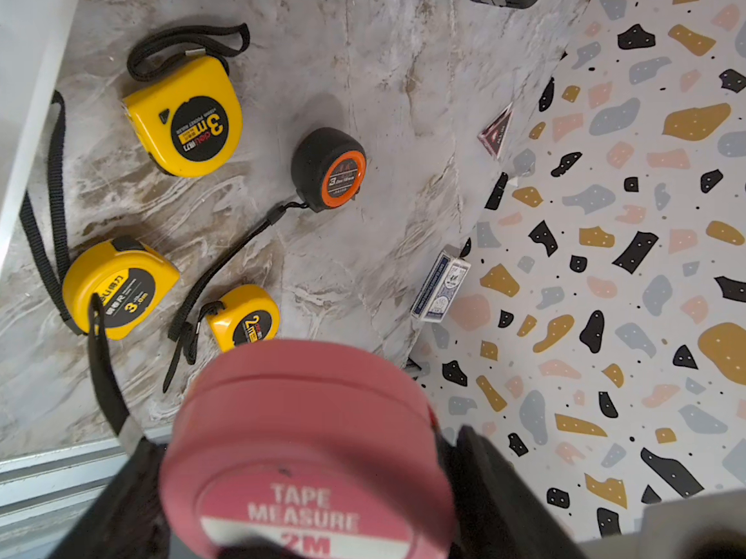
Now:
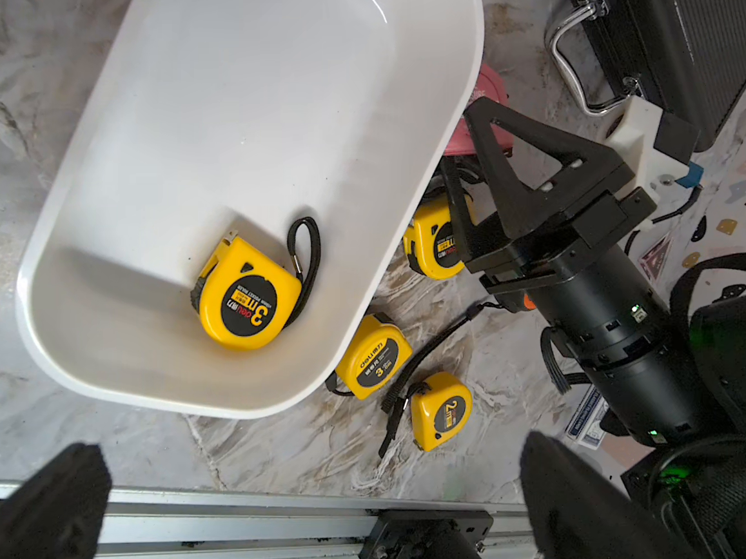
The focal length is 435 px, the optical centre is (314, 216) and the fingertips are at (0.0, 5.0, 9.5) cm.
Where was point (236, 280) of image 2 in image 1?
out of view
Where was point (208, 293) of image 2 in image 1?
out of view
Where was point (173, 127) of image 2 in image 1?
out of view
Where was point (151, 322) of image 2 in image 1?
out of view
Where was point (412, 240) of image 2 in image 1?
[140, 133]
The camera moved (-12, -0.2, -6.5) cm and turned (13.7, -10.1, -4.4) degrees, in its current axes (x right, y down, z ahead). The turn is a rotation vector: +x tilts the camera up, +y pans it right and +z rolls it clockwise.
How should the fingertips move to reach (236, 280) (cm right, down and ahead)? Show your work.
Same point in image 1: out of view, so can't triangulate
Estimated depth ≈ 24.4 cm
Right of the camera ≈ -4.4 cm
Down from the camera ≈ 3.4 cm
Offset = (right, down, depth) - fingertips = (-4.4, 3.4, 24.4) - (0.0, 5.0, 9.5) = (-4.4, -1.6, 14.9) cm
Between the fingers? no
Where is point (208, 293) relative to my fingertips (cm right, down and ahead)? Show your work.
Same point in image 1: out of view, so can't triangulate
Estimated depth ≈ 23.8 cm
Right of the camera ≈ -5.8 cm
Down from the camera ≈ 4.0 cm
Offset = (right, down, depth) - fingertips = (-5.8, 4.0, 23.8) - (0.0, 5.0, 9.5) = (-5.8, -1.0, 14.3) cm
Between the fingers? no
